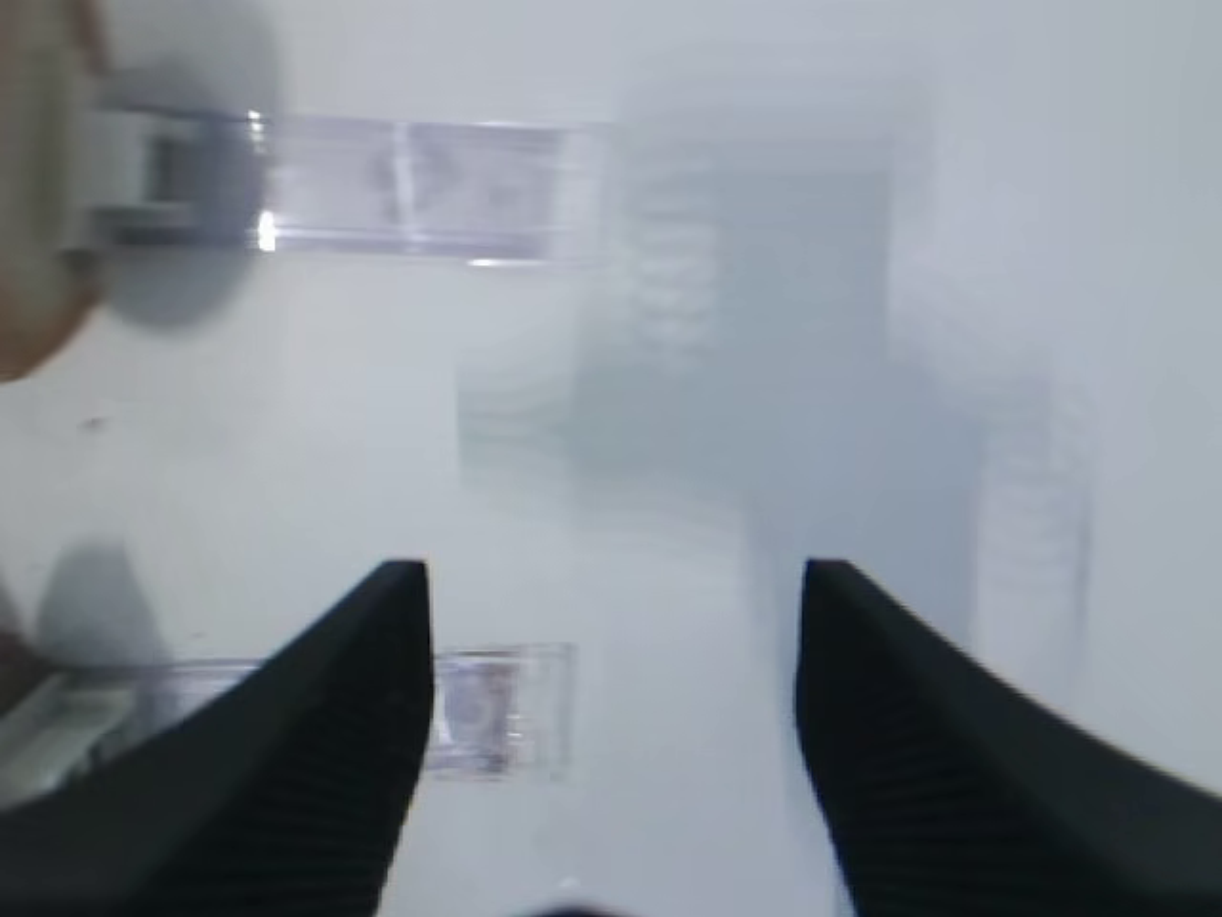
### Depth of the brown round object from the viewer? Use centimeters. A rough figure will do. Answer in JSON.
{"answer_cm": 17}

